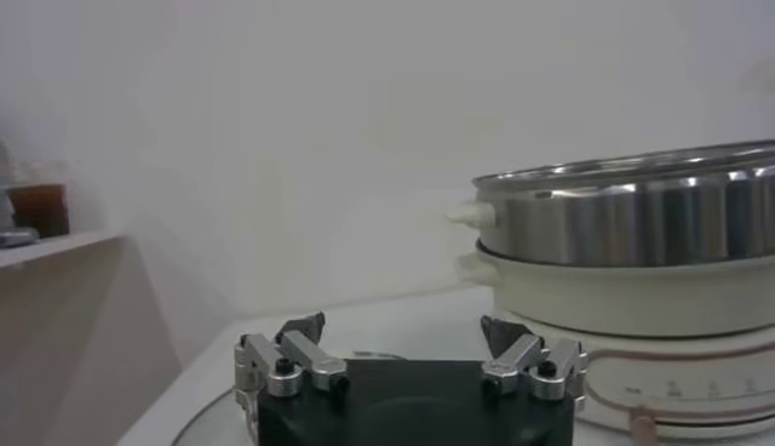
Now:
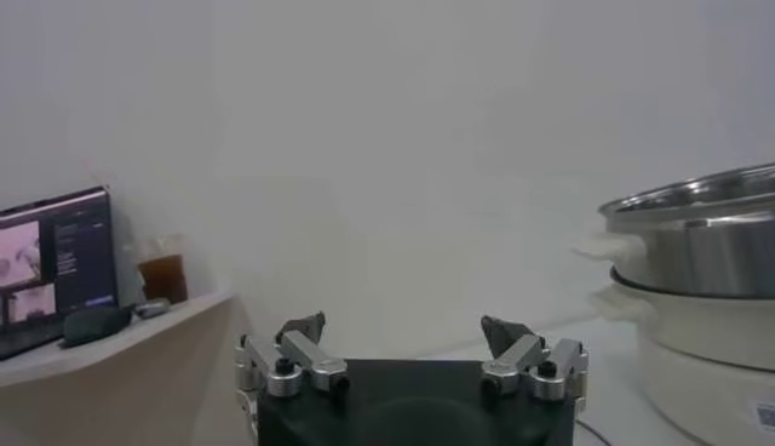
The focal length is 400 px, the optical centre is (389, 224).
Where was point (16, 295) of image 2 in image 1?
out of view
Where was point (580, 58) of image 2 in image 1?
[502, 35]
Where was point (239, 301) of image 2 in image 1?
[132, 242]
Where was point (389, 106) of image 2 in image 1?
[308, 54]
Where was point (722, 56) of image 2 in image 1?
[627, 54]
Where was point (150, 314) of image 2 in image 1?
[13, 243]
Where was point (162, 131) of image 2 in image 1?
[49, 43]
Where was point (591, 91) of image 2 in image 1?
[508, 69]
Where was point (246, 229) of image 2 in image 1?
[144, 166]
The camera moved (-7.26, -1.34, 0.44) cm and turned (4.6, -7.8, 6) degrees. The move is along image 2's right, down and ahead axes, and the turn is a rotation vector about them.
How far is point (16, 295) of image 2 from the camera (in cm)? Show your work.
Same point in image 1: out of view, so can't triangulate
Estimated depth ≈ 77.0 cm
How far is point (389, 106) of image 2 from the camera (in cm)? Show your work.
Same point in image 1: (308, 54)
Lens distortion: small
Corrected for the turn = (308, 54) rotated by (-4.6, 7.8, -6) degrees = (350, 100)
Disparity in x = 350 − 389 = -39 px
Pixels from centre = 350 − 389 = -39 px
Depth = (focal length × move right − pixels from centre × move ahead) / disparity = (400 × (-7.26) − (-39) × 0.44) / (-39) = (-2904 − (-17.16)) / (-39) = -2886.84 / (-39) = 74.0 cm
